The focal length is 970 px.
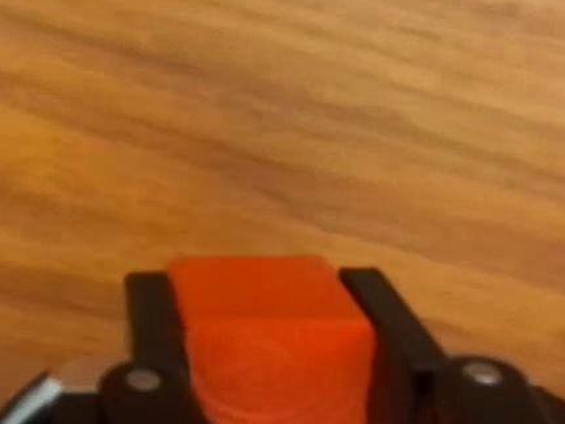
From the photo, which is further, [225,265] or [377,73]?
[377,73]

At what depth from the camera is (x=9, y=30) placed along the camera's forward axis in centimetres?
19.6

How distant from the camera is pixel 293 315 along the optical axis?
5.93 inches

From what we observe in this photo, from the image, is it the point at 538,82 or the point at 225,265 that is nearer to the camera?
the point at 225,265

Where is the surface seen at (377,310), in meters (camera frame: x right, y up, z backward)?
(0.014, -0.015, -0.156)

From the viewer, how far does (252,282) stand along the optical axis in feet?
0.531

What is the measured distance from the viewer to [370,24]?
208 millimetres

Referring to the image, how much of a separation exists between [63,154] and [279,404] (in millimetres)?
80

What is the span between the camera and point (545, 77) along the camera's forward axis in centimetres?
21.5

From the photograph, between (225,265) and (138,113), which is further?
(138,113)

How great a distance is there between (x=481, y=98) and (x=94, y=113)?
8.1 cm

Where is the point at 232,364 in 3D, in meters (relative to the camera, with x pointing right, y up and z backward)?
(-0.008, -0.023, -0.147)

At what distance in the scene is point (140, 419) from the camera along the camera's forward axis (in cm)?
11.6

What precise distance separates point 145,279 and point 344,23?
77 mm

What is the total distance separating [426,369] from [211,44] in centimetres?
9.2

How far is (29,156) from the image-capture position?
20.0 centimetres

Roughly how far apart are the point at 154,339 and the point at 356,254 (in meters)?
0.083

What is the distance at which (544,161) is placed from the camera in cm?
21.8

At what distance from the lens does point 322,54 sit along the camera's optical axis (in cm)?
20.7

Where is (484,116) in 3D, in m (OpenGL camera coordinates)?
(0.041, 0.020, -0.215)

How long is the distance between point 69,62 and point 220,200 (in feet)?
0.143
